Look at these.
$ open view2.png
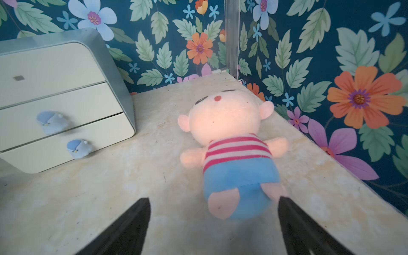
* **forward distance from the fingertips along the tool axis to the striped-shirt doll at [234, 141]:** 8 cm.
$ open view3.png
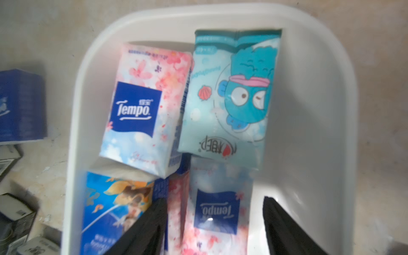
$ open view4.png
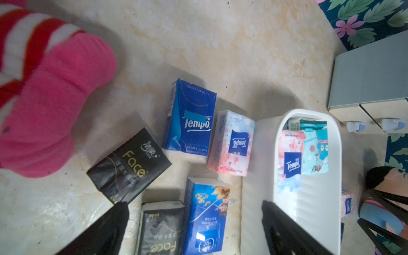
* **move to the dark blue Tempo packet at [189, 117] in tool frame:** 1 cm to the left; 3 cm up; 8 cm forward.
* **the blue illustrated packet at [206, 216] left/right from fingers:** 1 cm to the right.
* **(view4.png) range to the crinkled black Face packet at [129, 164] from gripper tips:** 8 cm.
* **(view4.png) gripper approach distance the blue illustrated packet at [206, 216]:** 4 cm.
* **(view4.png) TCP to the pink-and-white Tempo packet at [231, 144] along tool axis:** 9 cm.
